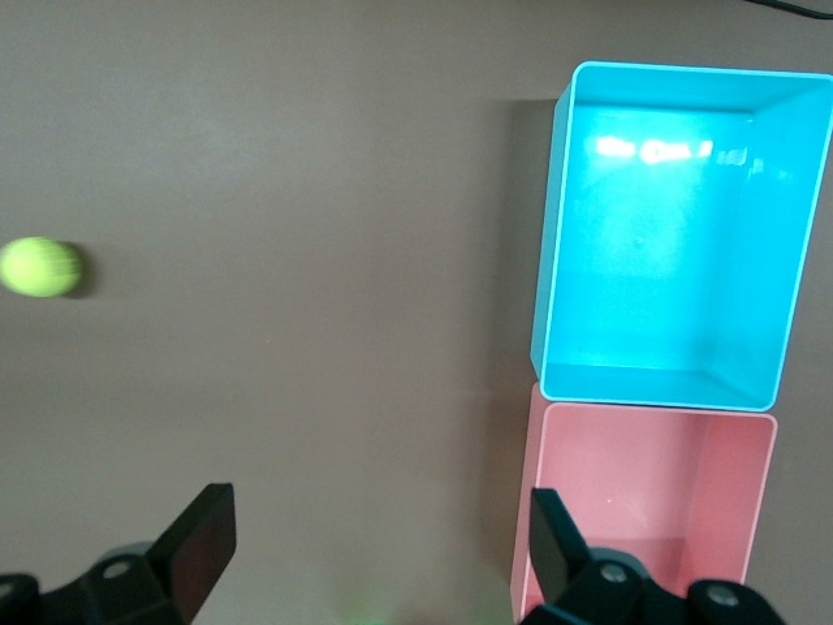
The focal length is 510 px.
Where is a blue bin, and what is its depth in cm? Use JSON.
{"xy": [686, 169], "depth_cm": 56.0}
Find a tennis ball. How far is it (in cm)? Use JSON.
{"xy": [39, 267], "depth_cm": 54.6}
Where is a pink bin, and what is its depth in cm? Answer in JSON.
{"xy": [660, 485], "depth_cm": 63.2}
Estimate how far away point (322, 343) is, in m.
0.60
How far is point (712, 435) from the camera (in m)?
0.61
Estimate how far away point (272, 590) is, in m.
0.67
